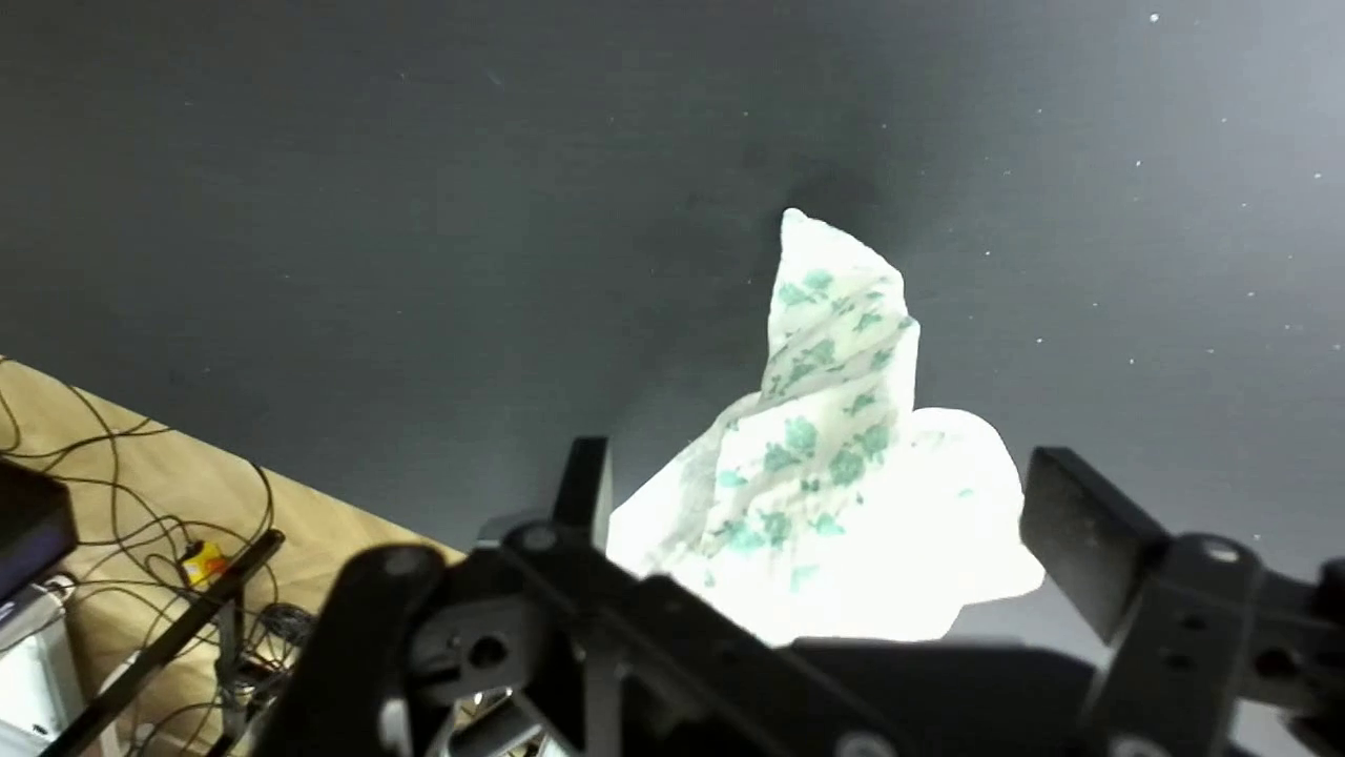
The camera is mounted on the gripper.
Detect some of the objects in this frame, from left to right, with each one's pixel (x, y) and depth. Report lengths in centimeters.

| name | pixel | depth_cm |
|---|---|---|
| black metal rod | [104, 709] | 166.9 |
| yellow connector | [202, 561] | 197.5 |
| black metal rod | [229, 619] | 192.2 |
| white floral cloth | [820, 502] | 25.3 |

